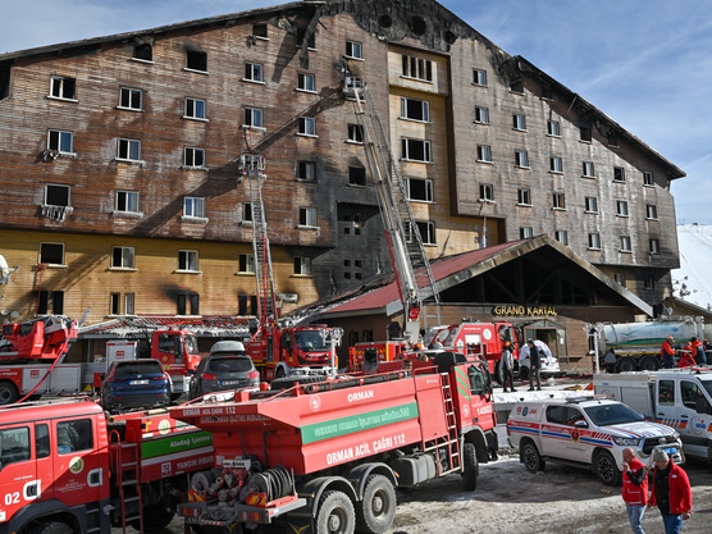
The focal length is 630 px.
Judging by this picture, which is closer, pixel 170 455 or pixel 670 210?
pixel 170 455

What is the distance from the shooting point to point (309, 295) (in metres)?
40.8

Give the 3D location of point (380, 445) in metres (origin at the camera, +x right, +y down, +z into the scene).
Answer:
(0.43, 3.05, 10.86)

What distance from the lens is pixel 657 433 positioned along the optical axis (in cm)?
1329

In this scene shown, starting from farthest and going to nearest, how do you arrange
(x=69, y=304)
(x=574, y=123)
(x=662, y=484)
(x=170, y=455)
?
1. (x=574, y=123)
2. (x=69, y=304)
3. (x=170, y=455)
4. (x=662, y=484)

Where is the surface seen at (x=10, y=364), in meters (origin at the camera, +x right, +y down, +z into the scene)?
(-14.57, 4.11, 26.47)

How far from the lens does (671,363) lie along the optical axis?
92.0ft

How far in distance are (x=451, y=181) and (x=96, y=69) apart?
2471 cm

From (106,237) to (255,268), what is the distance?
8.65 meters

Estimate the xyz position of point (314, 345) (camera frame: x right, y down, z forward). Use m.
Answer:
(-1.81, 3.39, 27.44)

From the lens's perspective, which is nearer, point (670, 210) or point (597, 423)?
point (597, 423)

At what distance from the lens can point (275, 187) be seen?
39.7 metres

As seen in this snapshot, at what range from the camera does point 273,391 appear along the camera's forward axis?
10814 mm

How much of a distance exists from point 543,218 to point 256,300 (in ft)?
77.8

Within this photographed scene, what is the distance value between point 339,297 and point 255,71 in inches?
613

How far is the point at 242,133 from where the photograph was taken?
39431mm

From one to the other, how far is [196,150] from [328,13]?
13780 millimetres

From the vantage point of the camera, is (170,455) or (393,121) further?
(393,121)

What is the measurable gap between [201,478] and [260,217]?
29.5m

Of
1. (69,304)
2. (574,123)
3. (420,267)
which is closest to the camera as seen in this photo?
(69,304)

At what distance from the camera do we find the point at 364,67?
4394 cm

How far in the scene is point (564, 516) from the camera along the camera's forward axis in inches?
445

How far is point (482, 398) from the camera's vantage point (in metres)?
14.3
